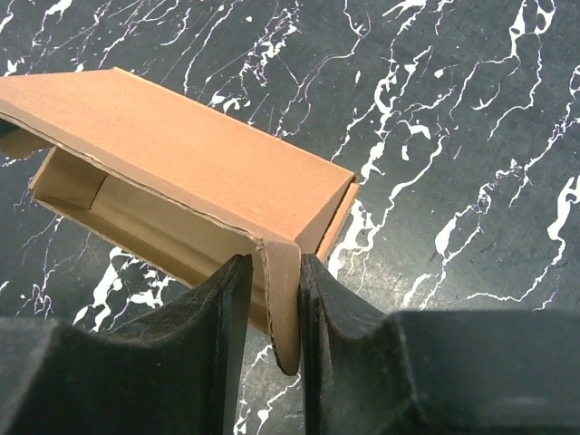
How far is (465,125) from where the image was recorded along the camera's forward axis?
0.827 feet

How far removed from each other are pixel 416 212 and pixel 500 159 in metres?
0.070

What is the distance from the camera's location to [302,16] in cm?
28.2

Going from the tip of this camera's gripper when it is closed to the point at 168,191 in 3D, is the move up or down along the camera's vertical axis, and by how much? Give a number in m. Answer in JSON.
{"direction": "up", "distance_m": 0.027}

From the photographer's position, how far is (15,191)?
277 millimetres

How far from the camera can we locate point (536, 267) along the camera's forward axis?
9.01 inches

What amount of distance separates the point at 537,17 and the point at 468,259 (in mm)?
191

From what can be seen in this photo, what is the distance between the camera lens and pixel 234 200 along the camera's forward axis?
0.137 meters

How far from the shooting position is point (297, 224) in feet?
0.448

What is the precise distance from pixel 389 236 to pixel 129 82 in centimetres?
19.1

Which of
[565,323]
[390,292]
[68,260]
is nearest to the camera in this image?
[565,323]

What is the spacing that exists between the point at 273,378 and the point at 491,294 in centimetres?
15.2

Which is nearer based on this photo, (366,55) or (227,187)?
(227,187)

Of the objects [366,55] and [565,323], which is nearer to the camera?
[565,323]

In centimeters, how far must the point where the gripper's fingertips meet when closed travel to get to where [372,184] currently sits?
12.7

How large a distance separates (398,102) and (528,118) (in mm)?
91

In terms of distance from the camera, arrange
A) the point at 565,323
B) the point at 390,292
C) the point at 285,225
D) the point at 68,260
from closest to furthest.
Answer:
1. the point at 565,323
2. the point at 285,225
3. the point at 390,292
4. the point at 68,260

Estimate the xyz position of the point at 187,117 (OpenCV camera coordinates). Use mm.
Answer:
(-55, -55, 190)

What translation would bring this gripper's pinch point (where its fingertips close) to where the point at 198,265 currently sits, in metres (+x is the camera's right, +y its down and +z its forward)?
(-0.052, 0.012, 0.085)

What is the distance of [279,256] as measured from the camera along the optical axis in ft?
0.381

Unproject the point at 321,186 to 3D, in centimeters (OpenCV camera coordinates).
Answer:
(1.5, -1.7, 17.3)

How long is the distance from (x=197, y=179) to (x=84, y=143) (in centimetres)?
4.6

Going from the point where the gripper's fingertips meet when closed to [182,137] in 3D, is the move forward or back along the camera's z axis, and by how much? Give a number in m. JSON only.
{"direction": "forward", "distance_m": 0.019}

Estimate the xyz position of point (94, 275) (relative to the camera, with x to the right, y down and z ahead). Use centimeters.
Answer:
(-14.2, 4.0, 25.7)

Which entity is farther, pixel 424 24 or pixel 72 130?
pixel 424 24

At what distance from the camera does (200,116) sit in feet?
0.647

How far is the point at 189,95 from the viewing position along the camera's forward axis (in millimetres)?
278
